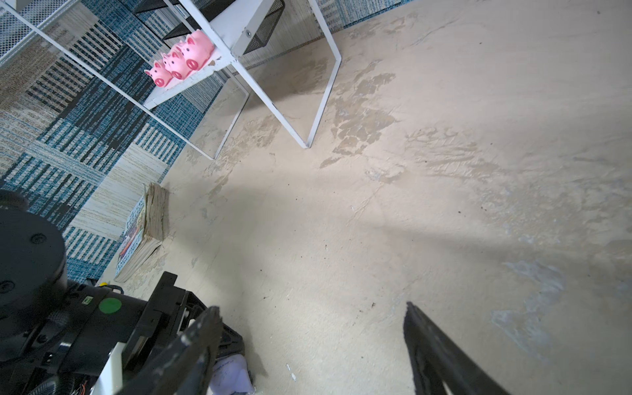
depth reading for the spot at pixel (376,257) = 22 centimetres
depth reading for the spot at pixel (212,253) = 37 centimetres
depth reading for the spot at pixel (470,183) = 21 centimetres
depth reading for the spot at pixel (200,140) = 64 centimetres
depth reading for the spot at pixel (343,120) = 35 centimetres
